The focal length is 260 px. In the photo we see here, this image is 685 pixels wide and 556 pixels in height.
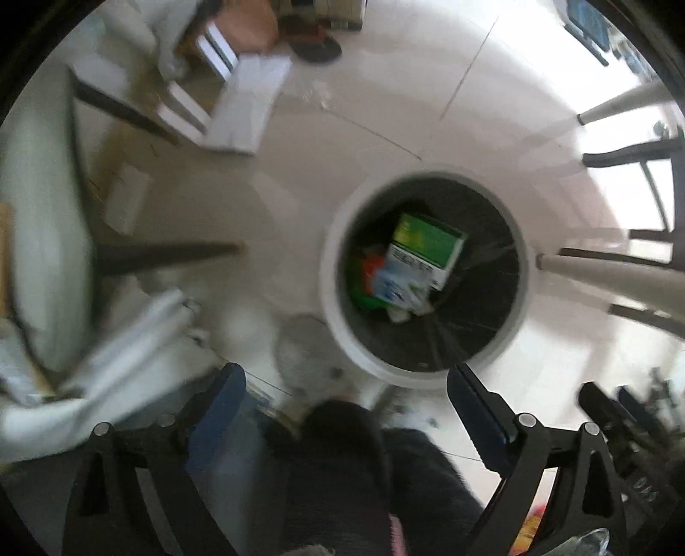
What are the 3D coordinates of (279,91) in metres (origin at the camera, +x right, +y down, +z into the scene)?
(-0.160, -0.455, 0.470)

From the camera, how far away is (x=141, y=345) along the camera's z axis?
26.8 centimetres

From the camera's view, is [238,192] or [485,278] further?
[238,192]

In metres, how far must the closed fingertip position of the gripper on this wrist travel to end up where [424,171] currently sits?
0.236

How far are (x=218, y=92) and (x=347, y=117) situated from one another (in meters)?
0.329

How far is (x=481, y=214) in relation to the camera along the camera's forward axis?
31.1cm

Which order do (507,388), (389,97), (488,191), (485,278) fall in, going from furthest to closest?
(507,388)
(389,97)
(485,278)
(488,191)

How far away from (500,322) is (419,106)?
50.7 centimetres

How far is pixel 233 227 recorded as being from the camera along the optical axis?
1.710ft

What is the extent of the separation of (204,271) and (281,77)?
49.0 cm

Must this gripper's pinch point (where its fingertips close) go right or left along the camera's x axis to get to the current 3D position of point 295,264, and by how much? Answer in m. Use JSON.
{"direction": "left", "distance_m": 0.111}

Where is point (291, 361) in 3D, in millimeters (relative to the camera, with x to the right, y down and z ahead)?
(-132, 169, 580)

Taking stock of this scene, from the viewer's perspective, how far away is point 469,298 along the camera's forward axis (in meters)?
0.379

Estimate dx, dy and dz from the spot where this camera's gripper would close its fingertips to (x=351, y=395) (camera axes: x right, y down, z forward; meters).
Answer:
(0.007, 0.225, 0.467)

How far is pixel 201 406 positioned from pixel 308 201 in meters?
0.500

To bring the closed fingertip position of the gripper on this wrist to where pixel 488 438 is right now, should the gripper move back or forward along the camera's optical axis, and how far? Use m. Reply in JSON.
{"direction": "back", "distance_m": 0.061}

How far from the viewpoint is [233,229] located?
0.522 meters

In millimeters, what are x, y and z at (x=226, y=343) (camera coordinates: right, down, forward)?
(-287, 130, 563)

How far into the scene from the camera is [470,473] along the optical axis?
2.335 ft

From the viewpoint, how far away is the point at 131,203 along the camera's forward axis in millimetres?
476

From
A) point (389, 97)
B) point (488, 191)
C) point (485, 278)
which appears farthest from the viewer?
point (389, 97)

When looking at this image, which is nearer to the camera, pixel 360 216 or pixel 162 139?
pixel 360 216

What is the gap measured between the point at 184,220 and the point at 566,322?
3.652ft

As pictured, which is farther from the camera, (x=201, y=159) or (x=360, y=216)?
(x=201, y=159)

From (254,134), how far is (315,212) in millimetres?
228

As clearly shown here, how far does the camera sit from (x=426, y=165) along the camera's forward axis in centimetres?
27.1

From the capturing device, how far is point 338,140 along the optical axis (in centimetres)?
50.1
